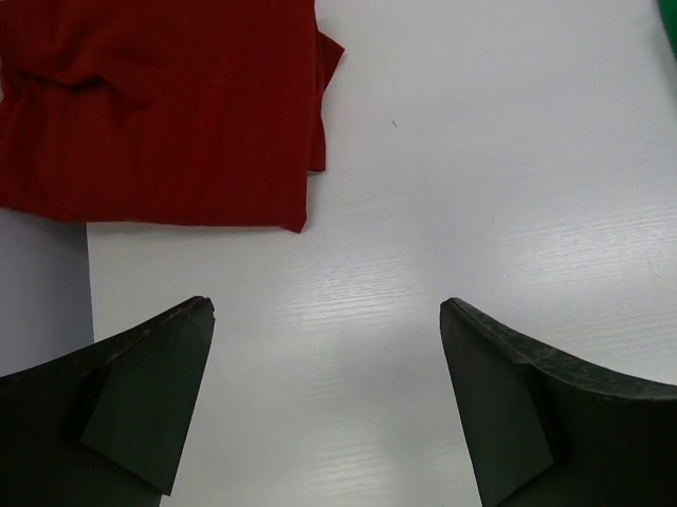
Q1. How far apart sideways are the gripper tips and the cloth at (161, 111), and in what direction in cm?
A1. 12.5 centimeters left or so.

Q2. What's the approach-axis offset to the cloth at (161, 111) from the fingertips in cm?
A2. Still 19.2 centimeters.

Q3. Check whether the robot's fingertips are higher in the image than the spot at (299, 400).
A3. Yes.

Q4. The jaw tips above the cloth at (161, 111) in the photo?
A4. No.

